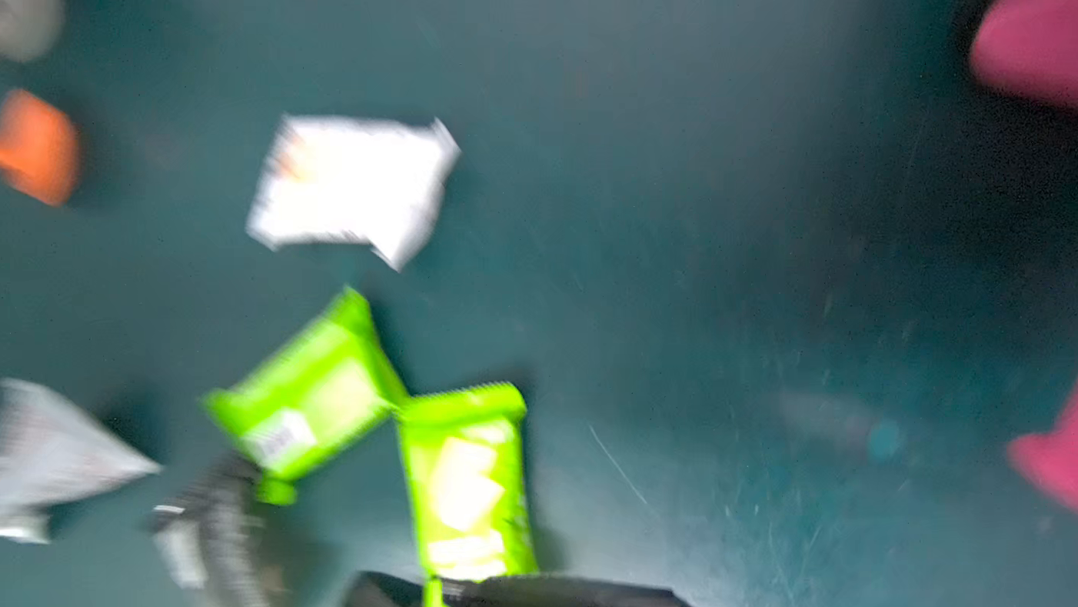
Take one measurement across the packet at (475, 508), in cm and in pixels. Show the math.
Actual span ≈ 4.7 cm
Edges: (414, 515), (525, 504)
Span in the image = √((525 - 414)² + (515 - 504)²) = 112 px
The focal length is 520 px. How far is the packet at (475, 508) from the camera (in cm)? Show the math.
Distance = focal length × actual span / span in the image = 520 × 4.7 / 112 = 21.8 cm
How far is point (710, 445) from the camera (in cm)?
22.1
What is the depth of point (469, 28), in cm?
24.0
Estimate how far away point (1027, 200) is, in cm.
21.0
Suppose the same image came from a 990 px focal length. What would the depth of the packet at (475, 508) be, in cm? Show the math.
Distance = focal length × actual span / span in the image = 990 × 4.7 / 112 = 41.5 cm
